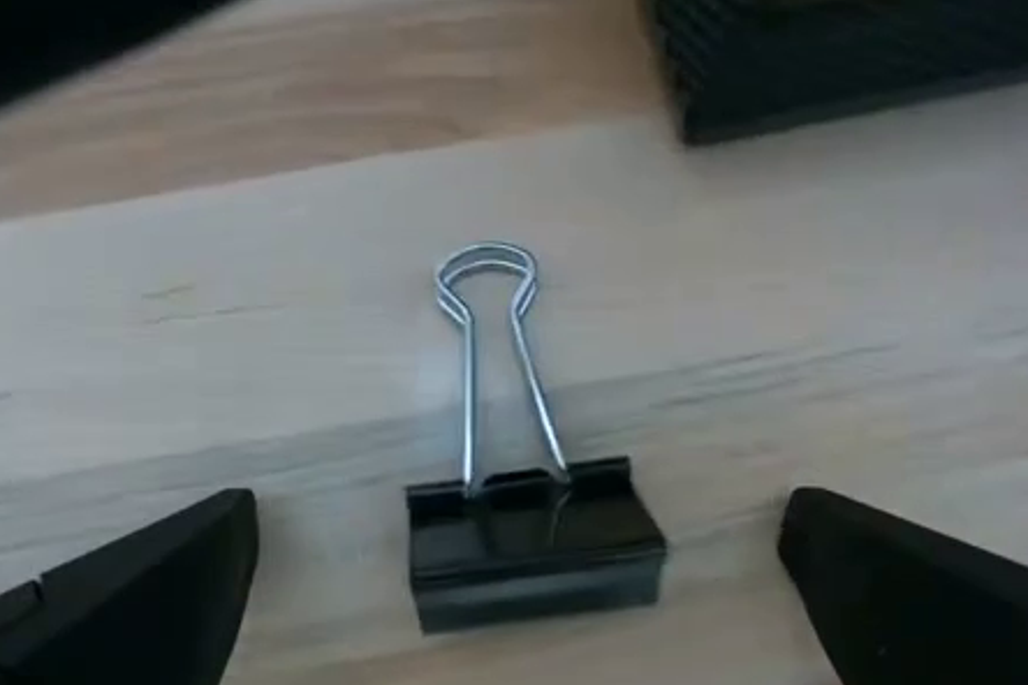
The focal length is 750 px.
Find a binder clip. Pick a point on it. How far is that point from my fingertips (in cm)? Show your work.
Where the fingertips would meet: at (531, 528), depth ~ 11.0 cm
Binder clip: at (535, 542), depth ~ 10.1 cm
Forward = object depth - fingertip depth = 10.1 - 11.0 = -0.9 cm
Right of the fingertips ~ 0.0 cm
Down from the fingertips ~ 0.1 cm
Distance = sqrt(forward**2 + right**2 + down**2) = sqrt((-0.9)**2 + 0.0**2 + 0.1**2) = 0.9 cm
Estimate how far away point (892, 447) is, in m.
0.113
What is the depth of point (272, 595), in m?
0.111
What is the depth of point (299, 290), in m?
0.120
